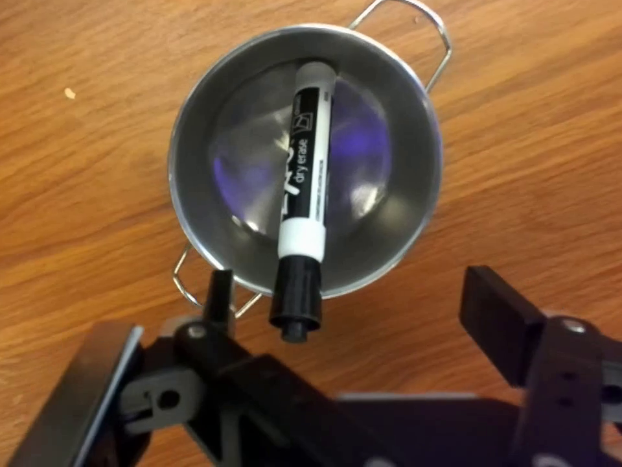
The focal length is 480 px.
**Question:** Let me know the depth of the pot near (414,163).
**Answer:** 20.3 cm

**Question:** depth from camera for the point at (225,224)
**Answer:** 22.0 cm

**Question:** Is the point at (72,85) at a shallower depth than the point at (293,257)? Write 1 for yes and 0 for no.
**Answer:** 0

